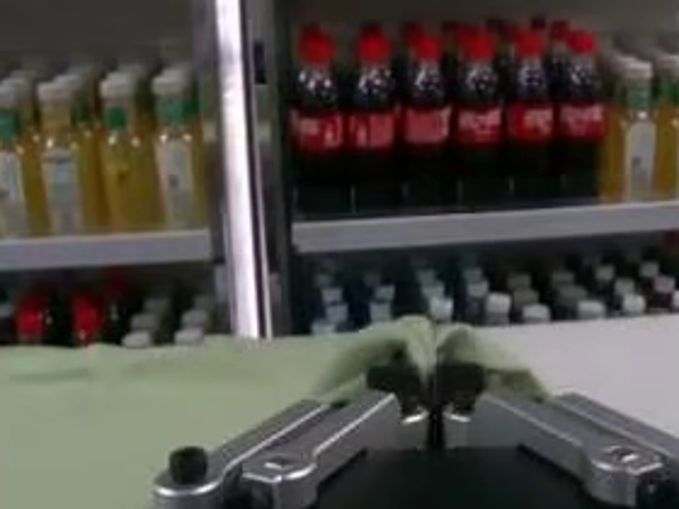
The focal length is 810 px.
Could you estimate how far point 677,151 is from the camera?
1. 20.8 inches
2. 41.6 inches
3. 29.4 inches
2
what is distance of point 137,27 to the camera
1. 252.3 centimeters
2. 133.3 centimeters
2
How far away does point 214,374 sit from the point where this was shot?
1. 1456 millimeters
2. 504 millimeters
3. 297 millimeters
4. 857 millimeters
2
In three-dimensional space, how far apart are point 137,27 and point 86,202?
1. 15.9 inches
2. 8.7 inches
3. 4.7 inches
1
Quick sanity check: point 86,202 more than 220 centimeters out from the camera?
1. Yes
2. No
2
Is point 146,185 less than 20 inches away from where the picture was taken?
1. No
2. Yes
1
